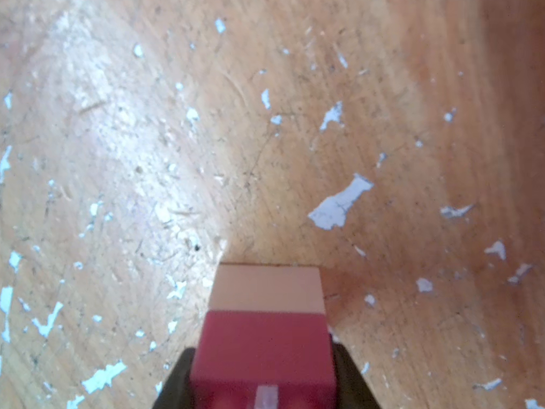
Side to side, the width of the pale brick at (266, 285) is about 0.5 inches.
Measured from the camera, the pink brick at (261, 337) is 3.3 inches away.
The real-world length of the pale brick at (266, 285) comes to approximately 1.1 inches.
The distance between the camera and the pale brick at (266, 285) comes out to 3.8 inches.
